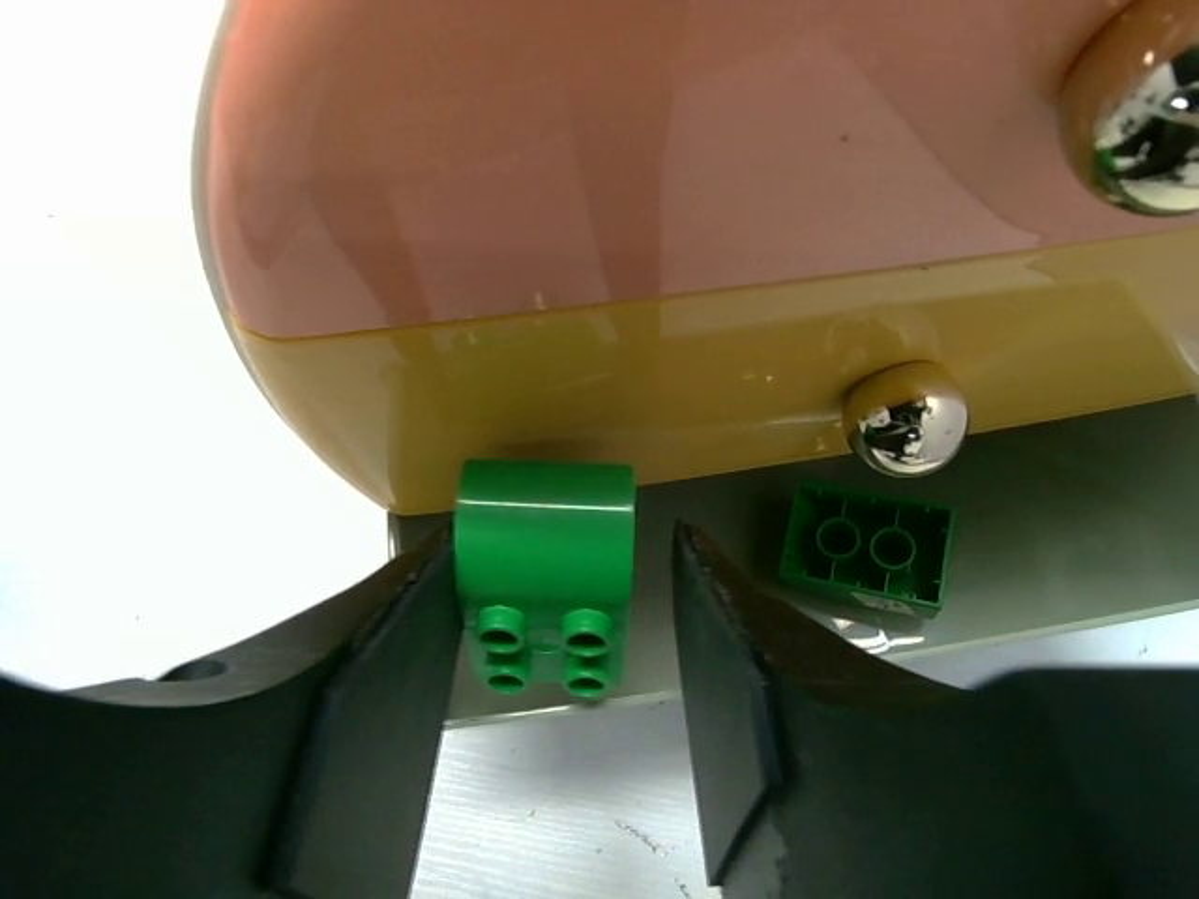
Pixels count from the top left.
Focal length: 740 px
What's the overall length of the green lego at x=868, y=551? Roughly is fine. -> 38 mm
Let's figure out how wide the green lego at x=868, y=551 is. Roughly is fine. -> 27 mm
Estimate depth: the green lego at x=868, y=551. Roughly is fine. -> 175 mm
